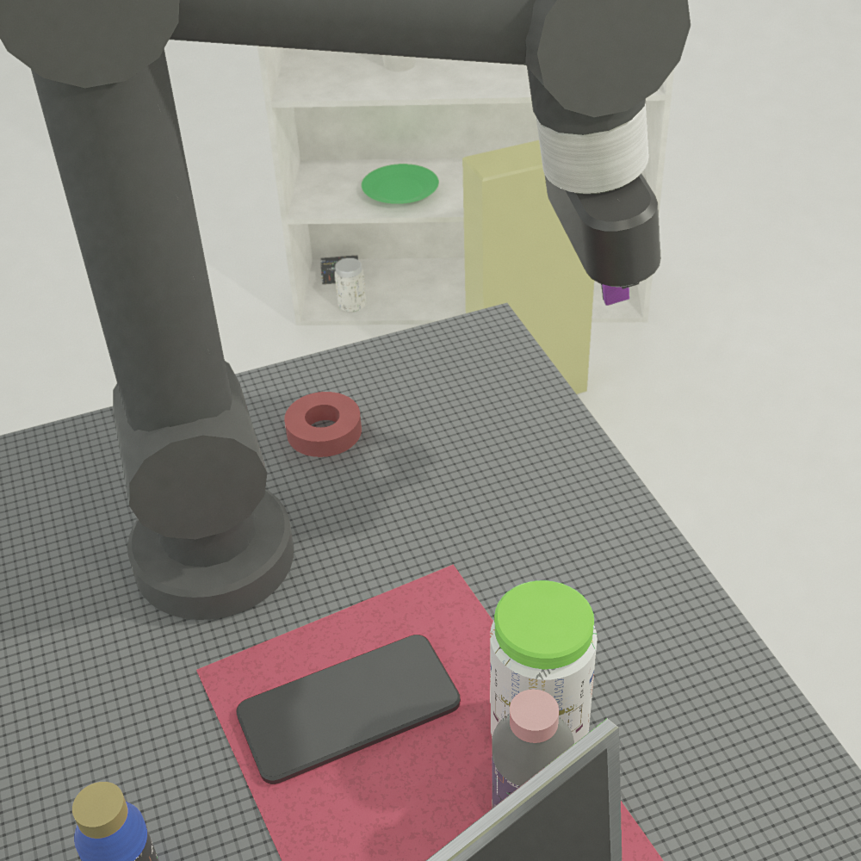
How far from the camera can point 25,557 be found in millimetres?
999

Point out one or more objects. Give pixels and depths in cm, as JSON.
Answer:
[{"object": "bottle", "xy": [109, 826], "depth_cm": 70.3}]

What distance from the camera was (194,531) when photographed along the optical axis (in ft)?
2.906

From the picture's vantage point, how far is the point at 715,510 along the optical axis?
7.167 ft

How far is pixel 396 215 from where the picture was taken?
2465 mm

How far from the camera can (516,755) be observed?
28.96 inches

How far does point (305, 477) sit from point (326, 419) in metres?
0.077

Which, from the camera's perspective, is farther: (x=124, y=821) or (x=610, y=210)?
(x=610, y=210)

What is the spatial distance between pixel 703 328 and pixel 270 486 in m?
1.725

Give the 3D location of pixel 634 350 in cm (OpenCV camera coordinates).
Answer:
(43.4, -16.9, 254.1)

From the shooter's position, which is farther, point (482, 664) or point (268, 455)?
point (268, 455)

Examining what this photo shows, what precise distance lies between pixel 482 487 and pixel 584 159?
13.31 inches

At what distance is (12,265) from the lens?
113.10 inches

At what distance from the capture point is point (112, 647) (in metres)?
0.925

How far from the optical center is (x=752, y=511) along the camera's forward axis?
85.74 inches

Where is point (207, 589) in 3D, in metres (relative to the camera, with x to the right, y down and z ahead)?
(-0.171, 0.122, 0.919)

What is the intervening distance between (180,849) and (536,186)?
1.499m
